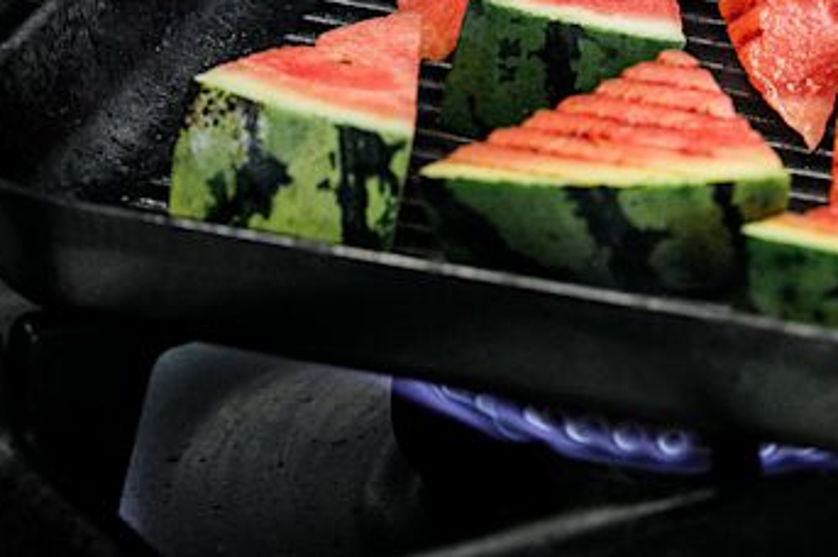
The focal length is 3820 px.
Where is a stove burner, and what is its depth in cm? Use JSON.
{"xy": [675, 462], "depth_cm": 81.4}
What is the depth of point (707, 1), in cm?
99.0
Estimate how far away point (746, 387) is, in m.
0.758
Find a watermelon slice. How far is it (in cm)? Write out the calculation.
Pixel: (614, 184)
Opposite edges: (428, 203), (785, 169)
Size in the image = sqrt((785 - 428)**2 + (203 - 169)**2) = 359 px
Physical size ~ 7.8 cm
Depth = focal length * physical size / size in the image = 3820 * 7.8 / 359 = 83.0 cm
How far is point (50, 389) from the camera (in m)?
0.823
